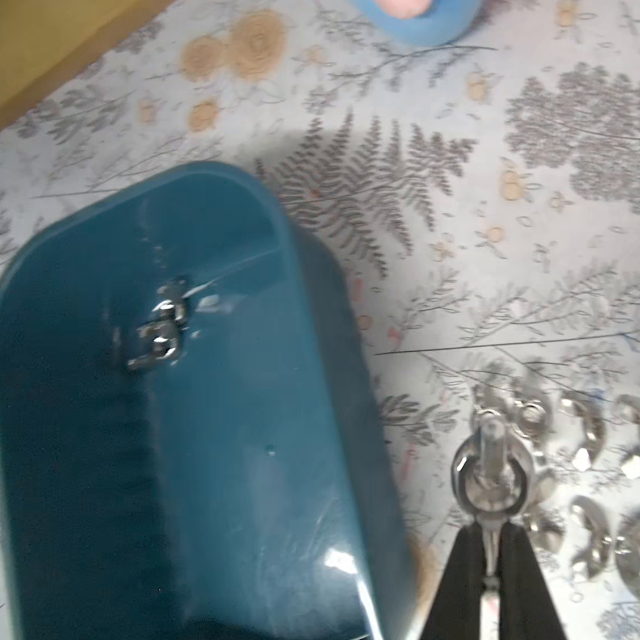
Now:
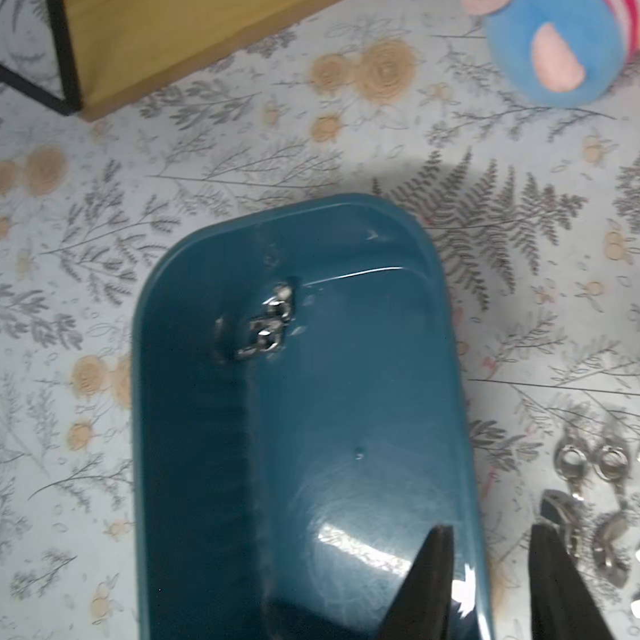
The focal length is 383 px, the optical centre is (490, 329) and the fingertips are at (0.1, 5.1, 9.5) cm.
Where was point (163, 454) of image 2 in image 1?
[39, 484]
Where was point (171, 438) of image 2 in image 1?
[47, 463]
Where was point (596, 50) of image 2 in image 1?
out of view
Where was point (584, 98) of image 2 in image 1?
[451, 28]
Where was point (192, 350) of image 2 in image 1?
[70, 368]
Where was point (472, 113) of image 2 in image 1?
[349, 71]
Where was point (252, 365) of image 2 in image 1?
[152, 375]
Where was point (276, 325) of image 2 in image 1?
[169, 329]
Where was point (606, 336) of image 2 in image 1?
[512, 284]
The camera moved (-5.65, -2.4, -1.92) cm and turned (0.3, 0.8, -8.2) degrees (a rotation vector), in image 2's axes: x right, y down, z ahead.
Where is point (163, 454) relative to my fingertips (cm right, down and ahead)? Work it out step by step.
In image 1: (39, 484)
Lens distortion: small
Corrected for the turn = (39, 484) rotated by (-0.3, -0.8, 8.2) degrees = (7, 421)
Shift in x = 7 - 163 = -156 px
Pixels from centre = 7 - 490 = -483 px
Depth = (focal length * move right - pixels from centre * move ahead) / shift = (383 * (-5.65) - (-483) * (-1.92)) / (-156) = (-2163.95 - 927.36) / (-156) = -3091.31 / (-156) = 19.8 cm
Right of the camera: about -16.9 cm
Down from the camera: about 6.0 cm
Offset = (right, down, depth) - fingertips = (-16.9, 6.0, 19.8) - (0.1, 5.1, 9.5) = (-17.0, 0.9, 10.3) cm
Would the fingertips close on that exact spot? no
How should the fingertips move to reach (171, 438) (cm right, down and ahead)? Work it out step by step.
In image 1: (47, 463)
Lens distortion: small
Corrected for the turn = (47, 463) rotated by (-0.3, -0.8, 8.2) degrees = (19, 401)
Shift in x = 19 - 171 = -152 px
Pixels from centre = 19 - 490 = -471 px
Depth = (focal length * move right - pixels from centre * move ahead) / shift = (383 * (-5.65) - (-471) * (-1.92)) / (-152) = (-2163.95 - 904.32) / (-152) = -3068.27 / (-152) = 20.2 cm
Right of the camera: about -16.9 cm
Down from the camera: about 5.4 cm
Offset = (right, down, depth) - fingertips = (-16.9, 5.4, 20.2) - (0.1, 5.1, 9.5) = (-17.0, 0.3, 10.7) cm
Would the fingertips close on that exact spot? no
